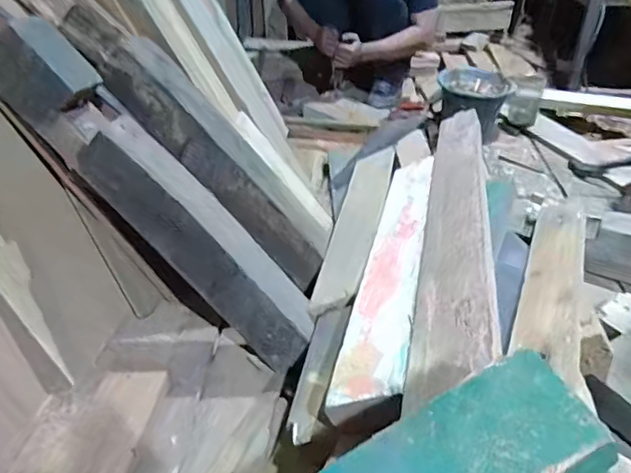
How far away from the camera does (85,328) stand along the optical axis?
1.072 meters

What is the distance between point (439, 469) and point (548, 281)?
57.6 centimetres

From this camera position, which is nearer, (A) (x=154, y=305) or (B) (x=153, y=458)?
(B) (x=153, y=458)

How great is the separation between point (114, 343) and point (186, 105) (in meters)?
0.469

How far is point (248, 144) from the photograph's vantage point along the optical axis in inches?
42.62

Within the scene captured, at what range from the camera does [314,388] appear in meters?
0.757

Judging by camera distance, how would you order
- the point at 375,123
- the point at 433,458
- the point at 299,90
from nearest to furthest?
the point at 433,458 → the point at 375,123 → the point at 299,90

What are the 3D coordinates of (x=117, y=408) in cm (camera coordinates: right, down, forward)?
(-31.5, 27.4, 84.1)

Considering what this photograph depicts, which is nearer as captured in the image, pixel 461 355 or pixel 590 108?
pixel 461 355

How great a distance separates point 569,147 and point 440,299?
1044 millimetres

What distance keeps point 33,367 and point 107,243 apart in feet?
0.866

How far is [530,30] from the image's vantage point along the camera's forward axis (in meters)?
2.137

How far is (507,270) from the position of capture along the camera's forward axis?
0.947m

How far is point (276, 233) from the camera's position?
3.320 feet

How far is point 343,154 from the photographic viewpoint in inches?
61.46

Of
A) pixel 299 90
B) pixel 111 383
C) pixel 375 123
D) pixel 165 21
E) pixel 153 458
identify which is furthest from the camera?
pixel 299 90

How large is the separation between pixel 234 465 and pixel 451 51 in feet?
5.963

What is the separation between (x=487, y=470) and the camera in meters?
0.402

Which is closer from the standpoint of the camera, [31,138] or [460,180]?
[31,138]

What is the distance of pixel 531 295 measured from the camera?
0.885 metres

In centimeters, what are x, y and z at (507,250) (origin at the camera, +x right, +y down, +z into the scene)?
(36.6, 2.6, 100.3)

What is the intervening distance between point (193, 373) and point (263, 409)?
5.84 inches

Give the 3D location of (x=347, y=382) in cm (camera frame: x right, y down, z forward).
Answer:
(4.1, 18.4, 66.3)
